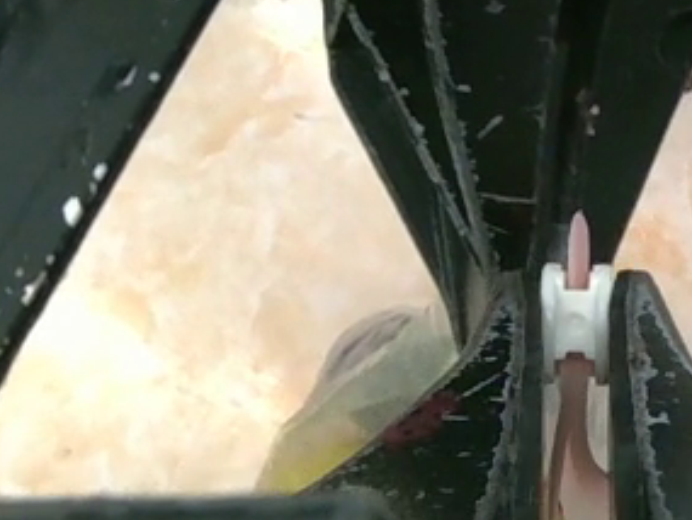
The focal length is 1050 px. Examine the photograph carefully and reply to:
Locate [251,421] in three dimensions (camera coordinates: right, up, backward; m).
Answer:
(-0.033, -0.062, -0.441)

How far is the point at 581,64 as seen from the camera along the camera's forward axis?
13.9 centimetres

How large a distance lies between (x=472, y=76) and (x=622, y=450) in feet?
0.21

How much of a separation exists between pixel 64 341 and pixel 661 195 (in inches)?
10.02

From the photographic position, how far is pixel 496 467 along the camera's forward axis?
0.08 meters

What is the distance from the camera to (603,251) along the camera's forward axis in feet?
0.52

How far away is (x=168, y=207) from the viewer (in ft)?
1.49

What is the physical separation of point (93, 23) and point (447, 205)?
0.33m

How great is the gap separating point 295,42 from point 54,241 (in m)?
0.12

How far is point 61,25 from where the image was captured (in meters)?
0.46

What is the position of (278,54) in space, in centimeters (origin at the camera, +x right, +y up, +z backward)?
(-2.7, 8.9, -47.0)

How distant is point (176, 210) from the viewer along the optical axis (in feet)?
1.49

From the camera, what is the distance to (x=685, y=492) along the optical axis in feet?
0.24

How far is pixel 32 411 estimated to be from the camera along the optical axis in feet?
1.44

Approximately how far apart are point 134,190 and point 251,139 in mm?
50

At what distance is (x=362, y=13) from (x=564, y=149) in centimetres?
4.2

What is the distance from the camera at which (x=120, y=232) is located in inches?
17.80

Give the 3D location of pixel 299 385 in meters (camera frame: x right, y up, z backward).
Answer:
(-0.015, -0.049, -0.445)
